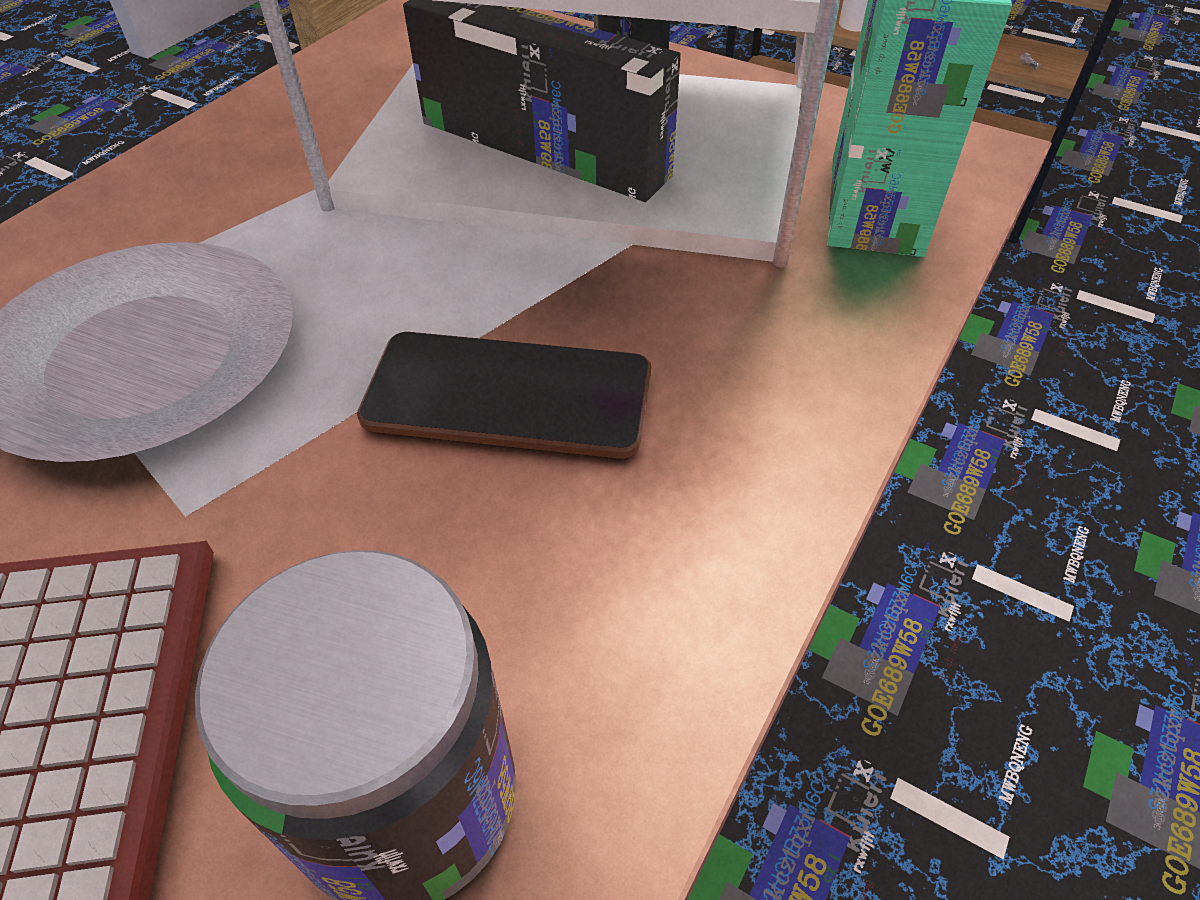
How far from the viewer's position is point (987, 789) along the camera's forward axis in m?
1.046

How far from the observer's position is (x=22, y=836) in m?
0.314

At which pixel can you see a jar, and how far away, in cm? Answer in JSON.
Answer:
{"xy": [361, 726], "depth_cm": 23.7}

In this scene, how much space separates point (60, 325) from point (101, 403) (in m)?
0.076

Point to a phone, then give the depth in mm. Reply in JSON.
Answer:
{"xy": [509, 394], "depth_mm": 467}

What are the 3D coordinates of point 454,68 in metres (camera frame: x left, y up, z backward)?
(0.098, 0.257, -0.581)

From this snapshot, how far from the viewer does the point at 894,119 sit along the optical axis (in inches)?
19.30

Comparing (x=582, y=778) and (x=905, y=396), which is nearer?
(x=582, y=778)

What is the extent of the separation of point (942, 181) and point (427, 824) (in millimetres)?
452

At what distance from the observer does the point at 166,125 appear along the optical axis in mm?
2050

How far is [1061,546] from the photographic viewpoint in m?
1.270

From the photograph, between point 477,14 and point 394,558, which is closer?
point 394,558

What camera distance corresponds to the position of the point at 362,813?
238mm

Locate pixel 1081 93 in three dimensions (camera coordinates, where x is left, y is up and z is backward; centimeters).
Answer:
(-83.6, 61.9, -149.6)

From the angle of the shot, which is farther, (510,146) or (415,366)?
(510,146)

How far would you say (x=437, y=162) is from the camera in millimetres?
602

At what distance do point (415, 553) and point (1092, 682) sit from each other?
106.2cm

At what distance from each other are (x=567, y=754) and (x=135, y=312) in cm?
37.7

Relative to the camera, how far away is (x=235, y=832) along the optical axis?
331 millimetres
